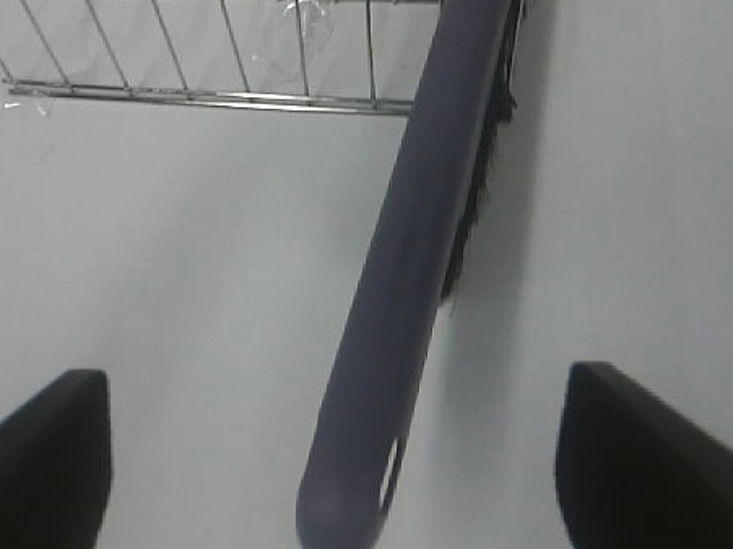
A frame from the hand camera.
Would pixel (155, 265) be more than 10 in from the camera in this shot? Return JSON.
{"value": true}
Which would the camera see as farther away: pixel (644, 121) or pixel (421, 486)? Return JSON.
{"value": "pixel (644, 121)"}
What's the z-distance of pixel (506, 182) from the camera, in inches? Return JSON.
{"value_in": 17.2}
What depth does the camera see pixel (454, 125) at, in inches? Return JSON.
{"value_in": 12.4}
